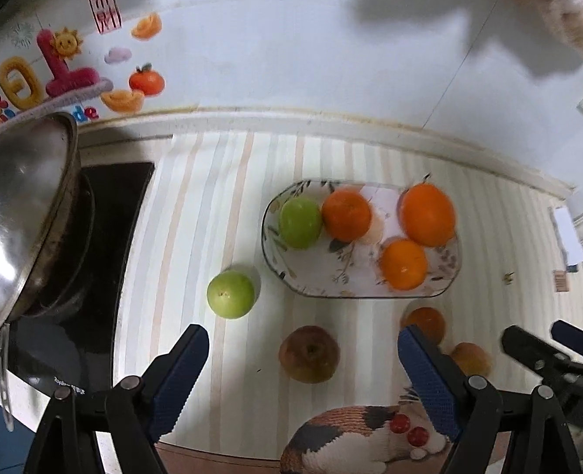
Which is nearer to the camera, would you say: the brownish apple at (308, 354) or the green apple at (300, 223)? -> The brownish apple
What distance separates the oval floral plate at (344, 281) from the camera? -> 32.3 cm
Pick the farther one: pixel (449, 212) or pixel (229, 212). -> Pixel (229, 212)
Q: distance between the green apple at (300, 223) and the brownish apple at (308, 354)? -> 14.3 cm
Please compute the straight-line distance between pixel (402, 369) and the oval floral plate at (344, 281). -> 14.1 cm
Find the depth of the black cooktop at (112, 226). -> 34.0 cm
Give the depth of pixel (459, 75) relative to the camera. -> 27.5 cm
